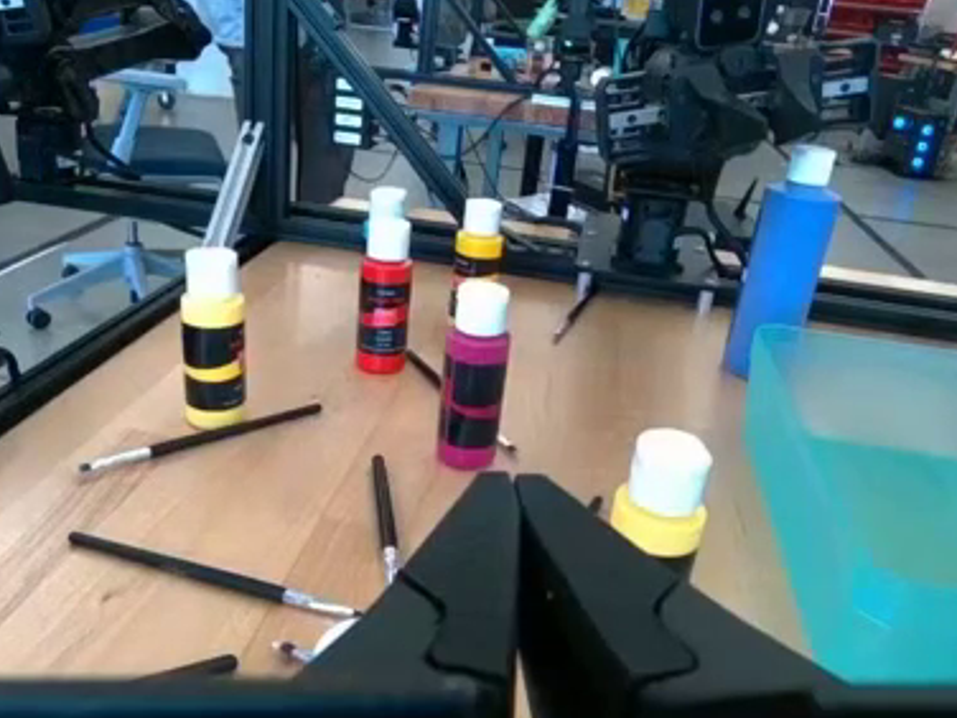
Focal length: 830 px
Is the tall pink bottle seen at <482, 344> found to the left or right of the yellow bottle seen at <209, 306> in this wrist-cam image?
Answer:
right
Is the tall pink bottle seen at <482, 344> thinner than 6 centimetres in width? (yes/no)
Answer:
yes
